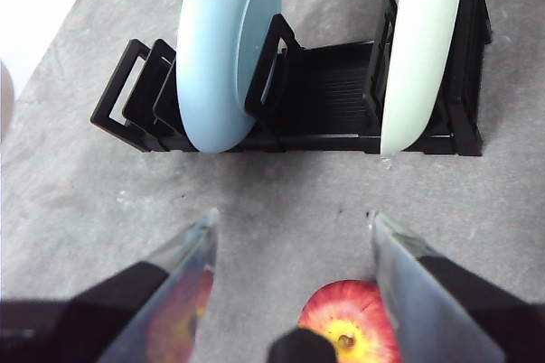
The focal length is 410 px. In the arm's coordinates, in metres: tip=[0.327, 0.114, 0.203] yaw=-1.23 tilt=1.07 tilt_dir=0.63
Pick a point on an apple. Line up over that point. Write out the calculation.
Apple: at (348, 327)
Going straight down, the gripper lands at: (423, 335)
Error right in the picture ≈ -0.032 m
Error up in the picture ≈ -0.004 m
Picture right, in the arm's axes = (cos(yaw), sin(yaw)) = (cos(-1.23), sin(-1.23)) = (0.334, -0.942)
Picture up, in the arm's axes = (-sin(yaw), cos(yaw)) = (0.942, 0.334)
Move = error right * picture right + error up * picture up = -0.032 * (0.334, -0.942) + (-0.004) * (0.942, 0.334) = (-0.014, 0.029) m
New position = tip + move = (0.327, 0.114) + (-0.014, 0.029) = (0.313, 0.143) m
Length of the move = sqrt((-0.014)^2 + 0.029^2) = 0.032 m
Lined up before moving (within 0.02 m)? 0.032 >= 0.02, so no
